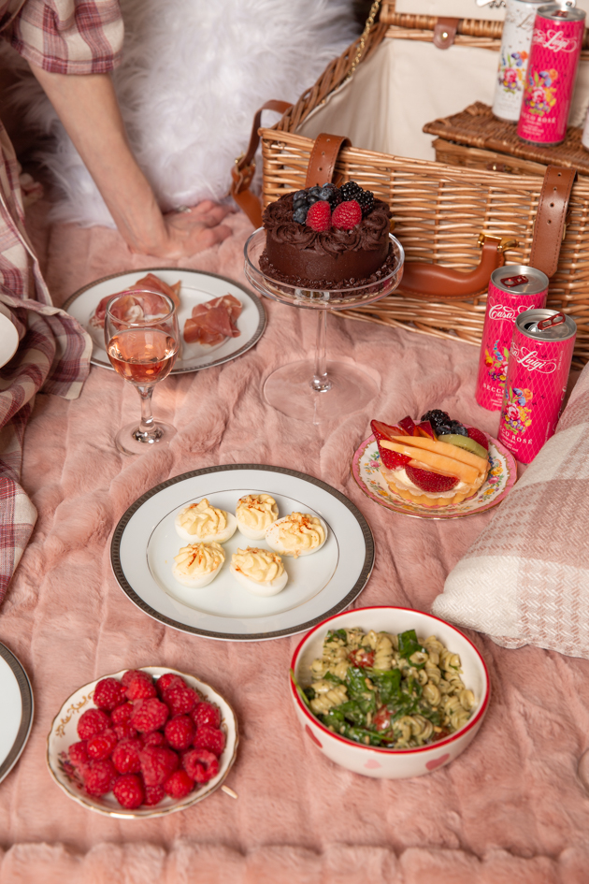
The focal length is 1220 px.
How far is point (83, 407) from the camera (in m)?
1.233
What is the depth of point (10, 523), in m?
1.049
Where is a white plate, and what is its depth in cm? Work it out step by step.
Location: (224, 593)
Endpoints: (110, 556), (372, 556)
Span in pixels = 372 - 110 = 262 px
Actual span ≈ 21.8 cm
Distance = focal length · actual span / span in pixels = 1220 · 21.8 / 262 = 101.5 cm
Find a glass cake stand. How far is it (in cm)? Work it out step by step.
Location: (319, 375)
Endpoints: (261, 227), (323, 420)
Span in pixels = √((323 - 261)² + (420 - 227)²) = 203 px
Actual span ≈ 20.8 cm
Distance = focal length · actual span / span in pixels = 1220 · 20.8 / 203 = 125.0 cm
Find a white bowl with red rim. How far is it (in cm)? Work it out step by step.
Location: (378, 754)
Endpoints: (290, 677), (486, 709)
Span in pixels = √((486 - 290)² + (709 - 677)²) = 199 px
Actual span ≈ 14.1 cm
Distance = focal length · actual span / span in pixels = 1220 · 14.1 / 199 = 86.4 cm
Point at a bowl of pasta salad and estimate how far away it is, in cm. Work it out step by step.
Location: (389, 690)
Endpoints: (290, 675), (486, 707)
Span in pixels = √((486 - 290)² + (707 - 675)²) = 199 px
Actual span ≈ 14.2 cm
Distance = focal length · actual span / span in pixels = 1220 · 14.2 / 199 = 87.1 cm
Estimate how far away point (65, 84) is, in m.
1.400
